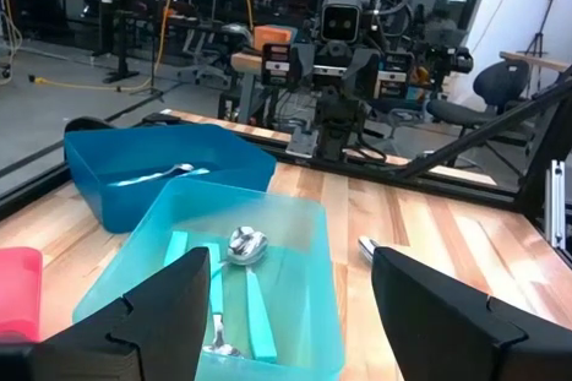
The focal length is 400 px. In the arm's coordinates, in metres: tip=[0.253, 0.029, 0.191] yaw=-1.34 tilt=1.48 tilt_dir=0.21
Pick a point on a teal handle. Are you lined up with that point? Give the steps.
Teal handle: at (260, 332)
Where the gripper would land if it went straight down: below the picture
Offset right in the picture ≈ 0.025 m
Offset up in the picture ≈ 0.169 m
Picture right, in the arm's axes = (cos(yaw), sin(yaw)) = (cos(-1.34), sin(-1.34)) = (0.229, -0.973)
Picture up, in the arm's axes = (-sin(yaw), cos(yaw)) = (0.973, 0.229)
Move = offset right × picture right + offset up × picture up = 0.025 × (0.229, -0.973) + 0.169 × (0.973, 0.229) = (0.170, 0.014) m
Goal = tip + move = (0.253, 0.029) + (0.170, 0.014) = (0.423, 0.043) m
Length of the move = √(0.170² + 0.014²) = 0.171 m
Lined up (within 0.02 m)? 0.171 ≥ 0.02, so no
